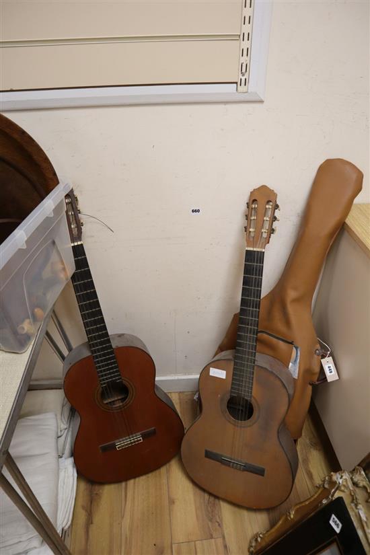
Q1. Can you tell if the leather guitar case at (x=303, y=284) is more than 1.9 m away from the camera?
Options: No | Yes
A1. No

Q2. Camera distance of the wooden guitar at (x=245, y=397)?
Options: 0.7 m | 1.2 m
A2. 1.2 m

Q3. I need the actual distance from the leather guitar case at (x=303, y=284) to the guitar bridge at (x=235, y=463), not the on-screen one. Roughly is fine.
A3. 0.6 m.

